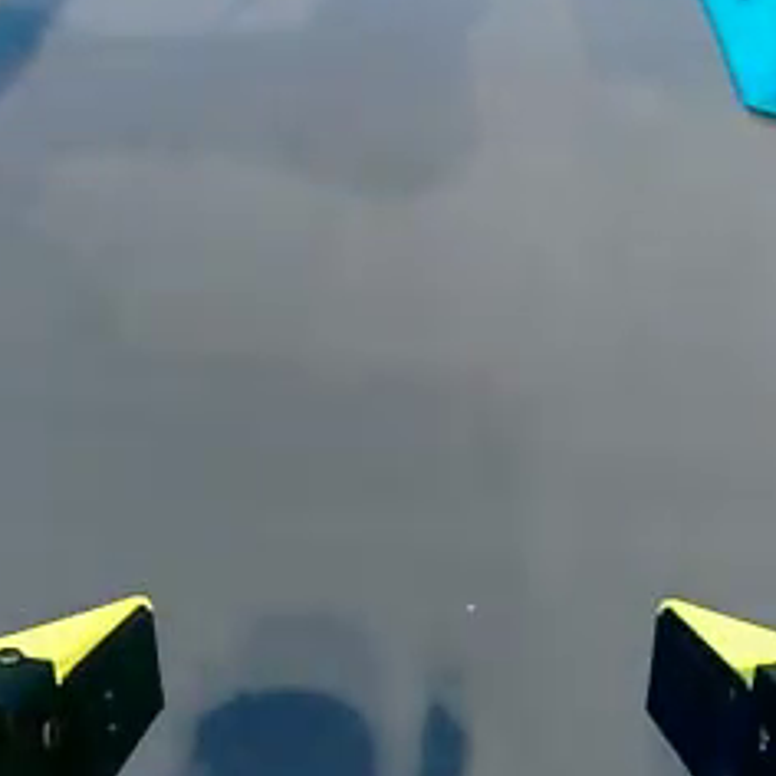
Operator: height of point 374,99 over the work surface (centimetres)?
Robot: 0.0cm
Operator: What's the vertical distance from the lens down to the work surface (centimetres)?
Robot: 33.9cm
